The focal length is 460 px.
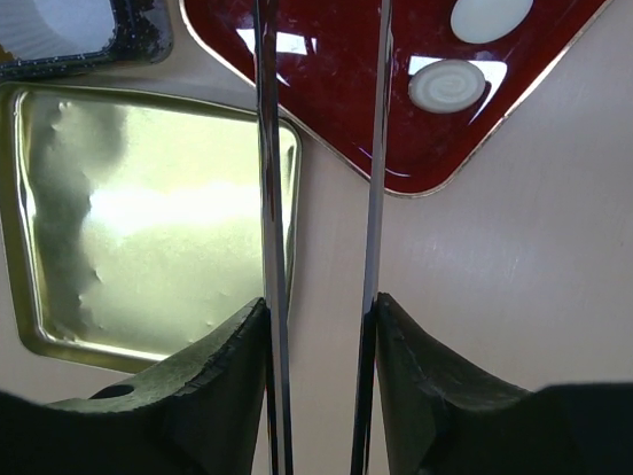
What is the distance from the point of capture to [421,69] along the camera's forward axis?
232mm

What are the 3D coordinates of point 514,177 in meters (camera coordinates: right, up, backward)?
(0.111, 0.034, -0.249)

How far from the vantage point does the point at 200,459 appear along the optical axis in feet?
0.234

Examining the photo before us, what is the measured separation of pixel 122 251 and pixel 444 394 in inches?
10.27

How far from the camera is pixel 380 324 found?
11.9 centimetres

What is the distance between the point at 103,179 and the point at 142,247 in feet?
0.150

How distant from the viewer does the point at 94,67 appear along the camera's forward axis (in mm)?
222

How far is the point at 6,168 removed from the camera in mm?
272

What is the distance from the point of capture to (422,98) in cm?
22.9

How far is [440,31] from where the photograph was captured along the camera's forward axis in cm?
22.8

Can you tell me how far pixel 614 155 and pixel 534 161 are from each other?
43 millimetres

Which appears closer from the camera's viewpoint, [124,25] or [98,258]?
[124,25]

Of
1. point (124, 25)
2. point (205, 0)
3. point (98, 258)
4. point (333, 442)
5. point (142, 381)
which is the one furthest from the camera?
point (333, 442)

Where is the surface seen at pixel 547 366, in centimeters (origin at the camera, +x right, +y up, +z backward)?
(15.0, -8.4, -28.3)

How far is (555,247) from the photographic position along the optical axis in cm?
25.9

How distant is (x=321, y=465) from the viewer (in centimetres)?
32.7

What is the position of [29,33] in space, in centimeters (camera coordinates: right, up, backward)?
(-14.2, 10.0, -23.1)

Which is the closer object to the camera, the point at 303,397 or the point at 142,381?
the point at 142,381

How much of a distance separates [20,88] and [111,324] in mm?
150

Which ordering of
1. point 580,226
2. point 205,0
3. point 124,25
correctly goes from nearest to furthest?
point 124,25 → point 205,0 → point 580,226

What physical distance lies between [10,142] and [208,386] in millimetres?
260

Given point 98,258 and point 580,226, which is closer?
point 580,226

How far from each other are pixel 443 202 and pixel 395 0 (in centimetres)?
10.9
